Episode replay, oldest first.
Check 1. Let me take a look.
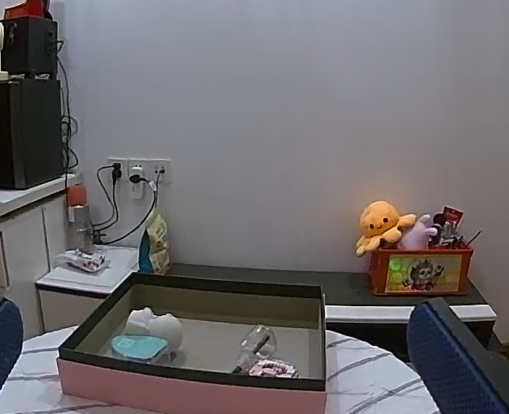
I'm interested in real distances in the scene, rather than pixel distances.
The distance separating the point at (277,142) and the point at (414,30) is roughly 61 cm.
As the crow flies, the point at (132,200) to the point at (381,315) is 95 cm.
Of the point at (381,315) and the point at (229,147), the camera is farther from the point at (229,147).
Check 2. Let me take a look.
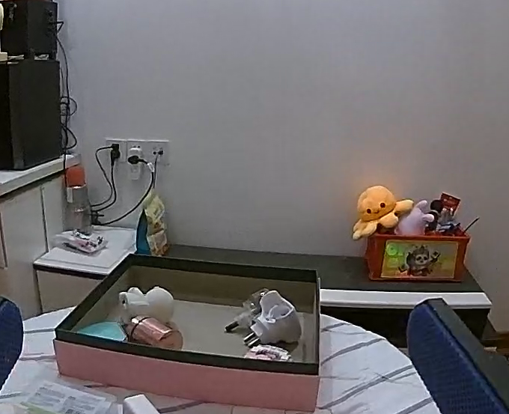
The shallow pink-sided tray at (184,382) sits 43 cm from the camera.
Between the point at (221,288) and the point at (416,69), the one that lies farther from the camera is the point at (416,69).
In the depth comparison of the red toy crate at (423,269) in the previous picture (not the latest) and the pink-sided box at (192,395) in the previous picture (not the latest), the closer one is the pink-sided box.
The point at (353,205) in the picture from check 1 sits 157 cm from the camera.
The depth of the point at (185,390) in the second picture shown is 43 cm.
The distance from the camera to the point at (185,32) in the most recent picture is 149 cm.
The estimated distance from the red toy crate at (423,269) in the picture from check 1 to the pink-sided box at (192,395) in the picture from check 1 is 113 cm.
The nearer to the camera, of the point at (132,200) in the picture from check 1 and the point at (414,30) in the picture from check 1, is the point at (414,30) in the picture from check 1.
